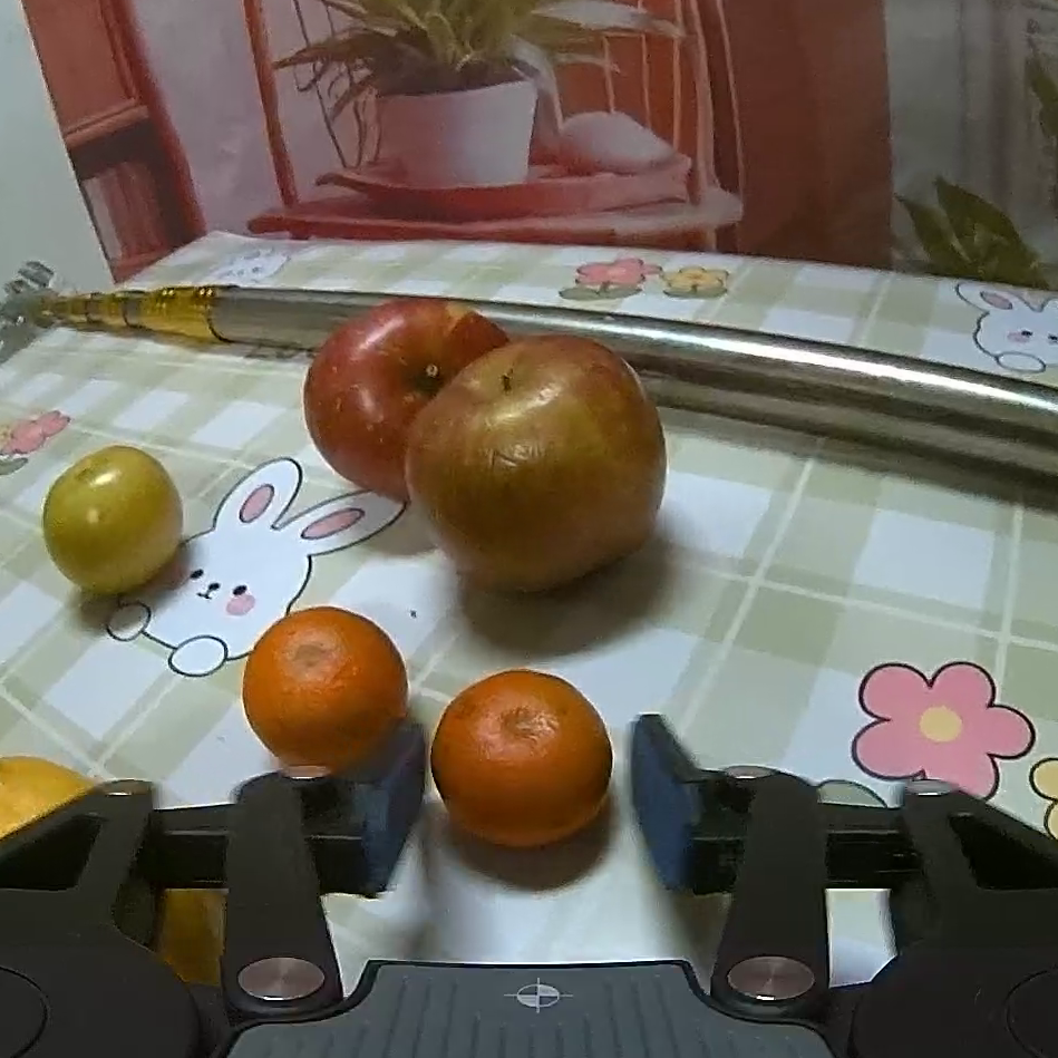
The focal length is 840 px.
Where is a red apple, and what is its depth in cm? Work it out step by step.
Position in the image: (389, 395)
Opposite edges: (335, 469), (441, 300)
Span in the image = √((441 − 335)² + (469 − 300)²) = 199 px
True span ≈ 5.9 cm
Depth = focal length × true span / span in the image = 840 × 5.9 / 199 = 24.9 cm
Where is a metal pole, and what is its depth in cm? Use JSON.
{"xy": [958, 418], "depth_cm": 21.4}
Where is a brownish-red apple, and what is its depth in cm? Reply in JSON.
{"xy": [539, 462], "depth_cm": 18.9}
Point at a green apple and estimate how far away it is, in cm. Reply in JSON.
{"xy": [112, 516], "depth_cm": 23.0}
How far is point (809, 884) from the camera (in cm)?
7.1
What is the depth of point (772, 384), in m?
0.245
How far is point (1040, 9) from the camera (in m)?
0.364
